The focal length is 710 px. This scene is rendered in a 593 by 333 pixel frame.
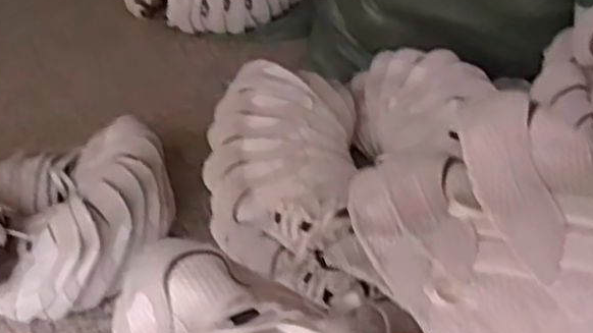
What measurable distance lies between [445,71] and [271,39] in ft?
2.114

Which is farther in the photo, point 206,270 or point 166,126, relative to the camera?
point 166,126

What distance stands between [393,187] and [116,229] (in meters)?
0.689

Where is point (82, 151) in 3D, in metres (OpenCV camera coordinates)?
(-0.343, -0.024, 1.119)

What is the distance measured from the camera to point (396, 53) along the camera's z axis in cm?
107.0

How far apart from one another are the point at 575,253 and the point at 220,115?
771 mm

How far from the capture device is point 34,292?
0.969m

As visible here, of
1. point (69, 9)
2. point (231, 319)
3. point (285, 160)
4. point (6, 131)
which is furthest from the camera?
point (69, 9)

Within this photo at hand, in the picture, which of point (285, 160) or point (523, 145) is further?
point (285, 160)

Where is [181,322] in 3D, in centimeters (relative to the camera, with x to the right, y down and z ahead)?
(-6.5, 8.8, 40.6)

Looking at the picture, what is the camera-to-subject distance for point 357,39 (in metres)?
1.288

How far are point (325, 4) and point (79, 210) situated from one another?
0.639 m

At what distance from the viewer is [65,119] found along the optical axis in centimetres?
140.5

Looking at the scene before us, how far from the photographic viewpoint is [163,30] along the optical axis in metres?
1.569

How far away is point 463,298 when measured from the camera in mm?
303

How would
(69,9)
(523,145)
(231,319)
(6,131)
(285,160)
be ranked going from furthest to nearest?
(69,9), (6,131), (285,160), (231,319), (523,145)

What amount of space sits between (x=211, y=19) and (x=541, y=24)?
733 millimetres

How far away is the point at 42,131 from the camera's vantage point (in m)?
1.380

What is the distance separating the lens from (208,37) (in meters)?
1.574

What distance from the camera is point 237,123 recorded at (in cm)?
99.0

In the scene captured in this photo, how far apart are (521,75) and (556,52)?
17.7cm

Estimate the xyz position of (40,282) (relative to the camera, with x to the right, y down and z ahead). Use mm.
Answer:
(-352, 160, 967)

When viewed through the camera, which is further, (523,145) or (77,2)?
(77,2)
